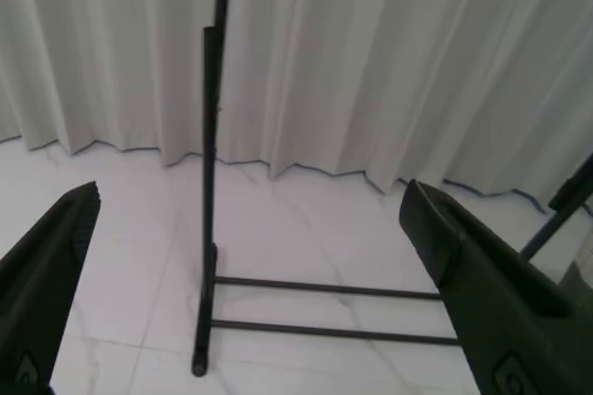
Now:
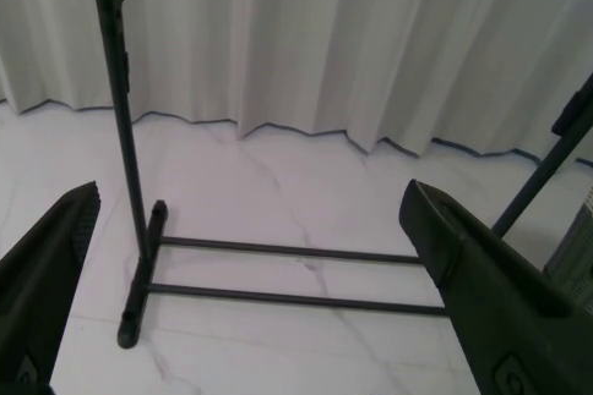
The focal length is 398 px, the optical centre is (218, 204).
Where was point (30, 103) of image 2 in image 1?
[81, 144]
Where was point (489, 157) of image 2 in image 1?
[492, 197]
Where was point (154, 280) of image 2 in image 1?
[214, 316]
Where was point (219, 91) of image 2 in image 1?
[254, 136]
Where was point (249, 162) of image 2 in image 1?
[282, 201]
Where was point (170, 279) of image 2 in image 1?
[227, 315]
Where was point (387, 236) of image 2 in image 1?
[409, 274]
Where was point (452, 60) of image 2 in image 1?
[463, 118]
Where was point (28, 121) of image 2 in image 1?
[80, 161]
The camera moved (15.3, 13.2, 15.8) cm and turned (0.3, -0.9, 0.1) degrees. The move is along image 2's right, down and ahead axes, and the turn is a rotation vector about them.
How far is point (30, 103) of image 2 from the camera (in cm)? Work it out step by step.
In image 1: (81, 144)
Lens distortion: small
With the camera's turn undone = (81, 144) rotated by (-0.3, 0.9, -0.1) degrees = (88, 147)
Disparity in x = 88 − 30 = 58 px
Pixels from centre = 88 − 218 = -130 px
Depth = (focal length × move right − pixels from centre × move ahead) / disparity = (398 × 15.3 − (-130) × 15.8) / 58 = (6089.4 − (-2054)) / 58 = 8143.4 / 58 = 140.4 cm
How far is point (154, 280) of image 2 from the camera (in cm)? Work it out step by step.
In image 1: (214, 316)
Lens distortion: small
With the camera's turn undone = (214, 316) rotated by (-0.3, 0.9, -0.1) degrees = (220, 318)
Disparity in x = 220 − 154 = 66 px
Pixels from centre = 220 − 218 = 2 px
Depth = (focal length × move right − pixels from centre × move ahead) / disparity = (398 × 15.3 − 2 × 15.8) / 66 = (6089.4 − 31.6) / 66 = 6057.8 / 66 = 91.8 cm
